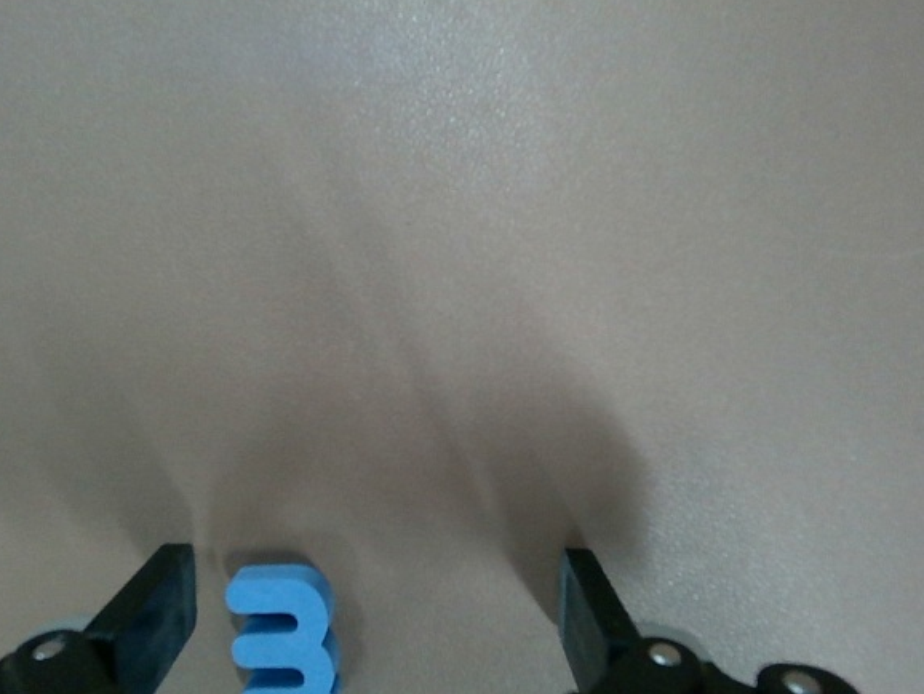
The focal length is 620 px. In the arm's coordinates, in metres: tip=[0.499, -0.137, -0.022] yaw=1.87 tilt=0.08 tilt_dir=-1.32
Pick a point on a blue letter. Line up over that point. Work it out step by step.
Blue letter: at (283, 653)
Spot straight below the gripper: (378, 578)
Gap right in the picture ≈ -0.020 m
Gap up in the picture ≈ -0.010 m
Picture right, in the arm's axes = (cos(yaw), sin(yaw)) = (cos(1.87), sin(1.87)) = (-0.295, 0.956)
Picture up, in the arm's axes = (-sin(yaw), cos(yaw)) = (-0.956, -0.295)
Move = gap right × picture right + gap up × picture up = -0.020 × (-0.295, 0.956) + (-0.010) × (-0.956, -0.295) = (0.015, -0.016) m
New position = tip + move = (0.499, -0.137) + (0.015, -0.016) = (0.514, -0.153) m
Length of the move = √(0.015² + (-0.016)²) = 0.022 m
Lined up before the move (within 0.02 m)? 0.022 ≥ 0.02, so no
